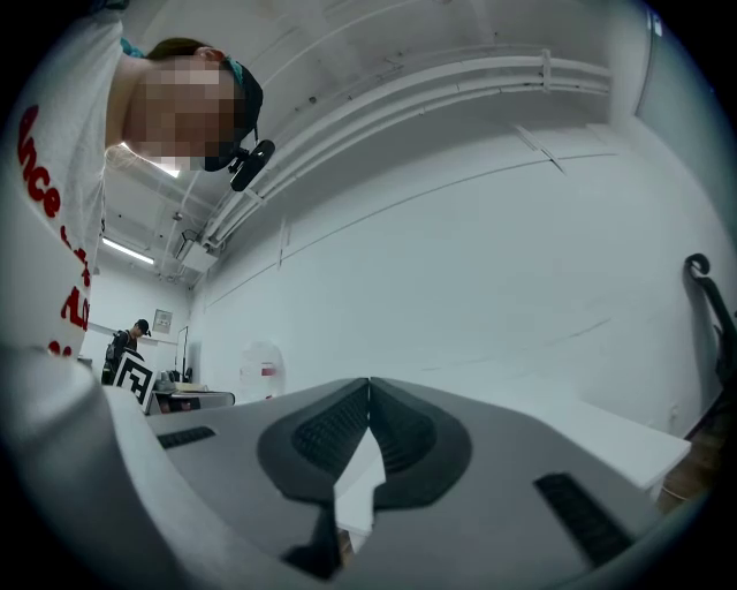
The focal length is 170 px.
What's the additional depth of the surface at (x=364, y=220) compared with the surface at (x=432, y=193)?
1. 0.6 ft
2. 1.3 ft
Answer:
1. 0.6 ft
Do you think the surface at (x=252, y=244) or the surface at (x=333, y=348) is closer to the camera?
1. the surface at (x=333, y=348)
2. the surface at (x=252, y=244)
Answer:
1. the surface at (x=333, y=348)
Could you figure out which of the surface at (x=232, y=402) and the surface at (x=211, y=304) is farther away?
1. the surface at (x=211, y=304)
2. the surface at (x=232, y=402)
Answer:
1. the surface at (x=211, y=304)
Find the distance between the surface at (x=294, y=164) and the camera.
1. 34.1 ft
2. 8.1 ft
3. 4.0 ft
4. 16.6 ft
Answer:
3. 4.0 ft
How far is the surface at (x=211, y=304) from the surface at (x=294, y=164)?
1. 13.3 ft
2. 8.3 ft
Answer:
2. 8.3 ft
